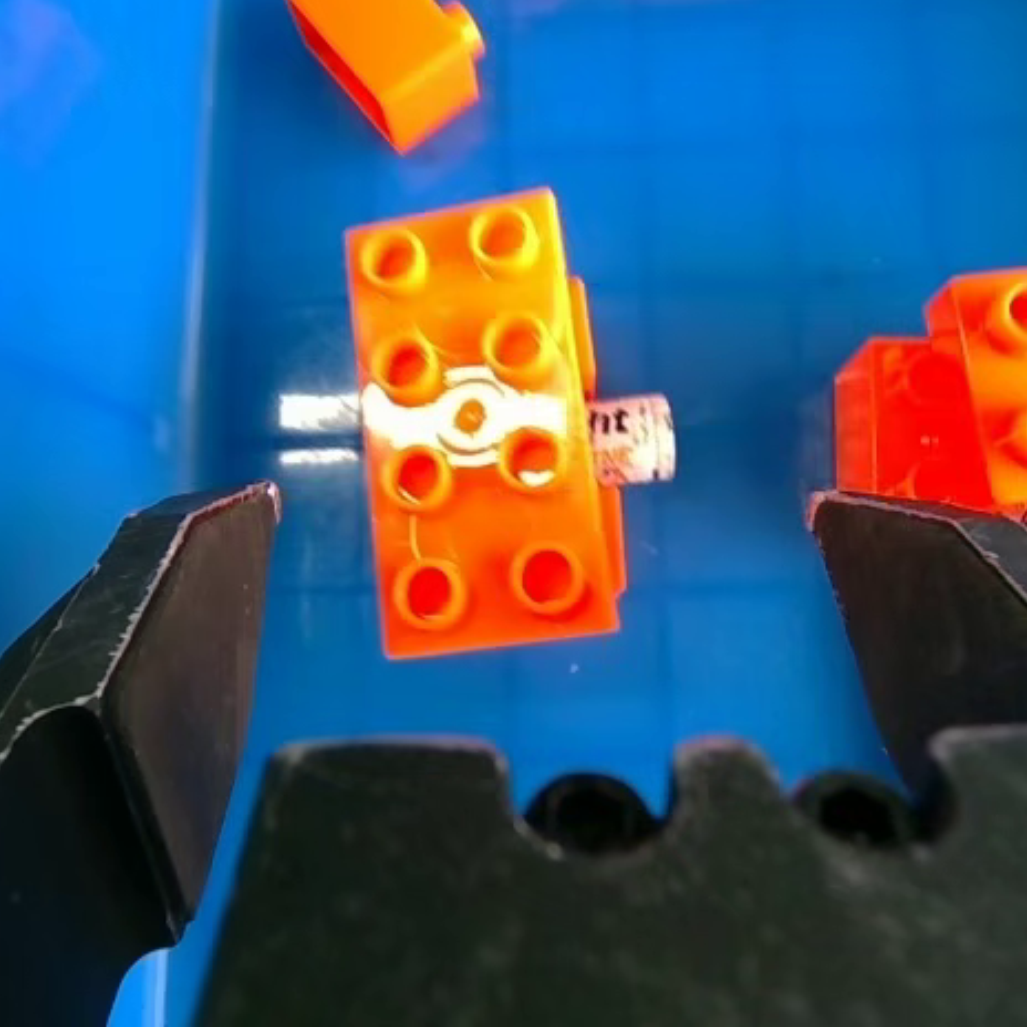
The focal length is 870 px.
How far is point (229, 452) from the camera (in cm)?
14.6
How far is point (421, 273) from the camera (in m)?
0.11
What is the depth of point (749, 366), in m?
0.14
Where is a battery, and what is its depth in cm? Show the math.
Location: (634, 439)
Edges: (628, 398), (638, 483)
Span in pixels = √((638 − 628)² + (483 − 398)²) = 86 px
True span ≈ 1.3 cm
Distance = focal length × true span / span in pixels = 870 × 1.3 / 86 = 13.2 cm
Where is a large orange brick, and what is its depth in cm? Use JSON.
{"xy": [479, 421], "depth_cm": 10.9}
